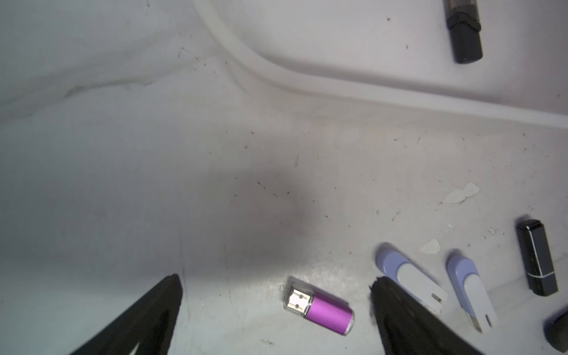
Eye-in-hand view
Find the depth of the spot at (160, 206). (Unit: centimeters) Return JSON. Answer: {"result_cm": 12.6}
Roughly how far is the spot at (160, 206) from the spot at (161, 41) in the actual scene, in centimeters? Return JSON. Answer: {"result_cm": 9.7}
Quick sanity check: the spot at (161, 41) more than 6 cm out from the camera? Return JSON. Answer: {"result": true}
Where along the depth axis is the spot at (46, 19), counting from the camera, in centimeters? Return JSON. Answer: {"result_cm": 11.7}
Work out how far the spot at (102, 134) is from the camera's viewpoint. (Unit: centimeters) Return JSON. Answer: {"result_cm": 12.1}
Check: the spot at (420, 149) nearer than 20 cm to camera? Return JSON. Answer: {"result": true}
